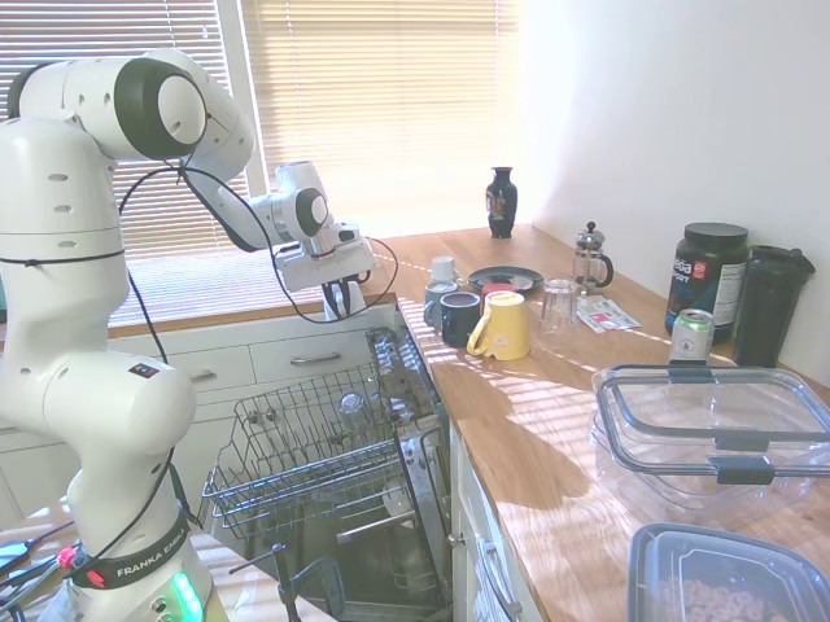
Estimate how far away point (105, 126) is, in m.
0.526
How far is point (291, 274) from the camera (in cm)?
107.2
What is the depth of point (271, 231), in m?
0.919
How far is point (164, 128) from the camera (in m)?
0.527
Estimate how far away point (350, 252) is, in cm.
107.2
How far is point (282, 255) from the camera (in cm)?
106.6
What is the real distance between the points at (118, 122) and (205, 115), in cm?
9.3
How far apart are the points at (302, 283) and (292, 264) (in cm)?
4.6
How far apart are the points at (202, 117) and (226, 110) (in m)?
0.120
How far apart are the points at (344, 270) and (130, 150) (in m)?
0.564
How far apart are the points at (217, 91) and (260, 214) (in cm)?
27.5
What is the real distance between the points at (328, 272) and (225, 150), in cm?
41.1
